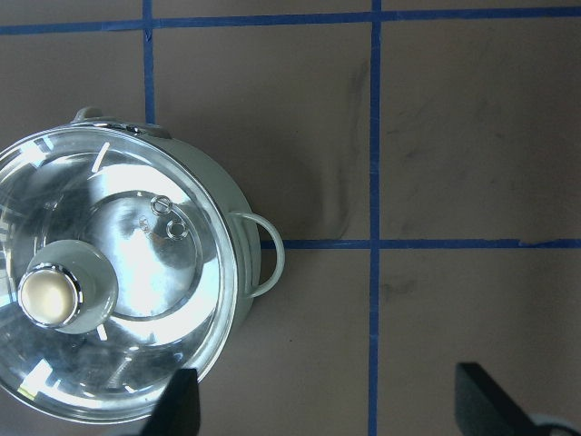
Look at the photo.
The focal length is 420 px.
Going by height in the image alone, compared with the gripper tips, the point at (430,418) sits lower.
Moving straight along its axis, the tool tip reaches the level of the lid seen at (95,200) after 0.23 m.
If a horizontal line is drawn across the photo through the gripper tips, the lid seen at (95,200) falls above it.
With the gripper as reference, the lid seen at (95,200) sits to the left.
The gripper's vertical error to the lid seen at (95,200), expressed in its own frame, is 0.05 m up.
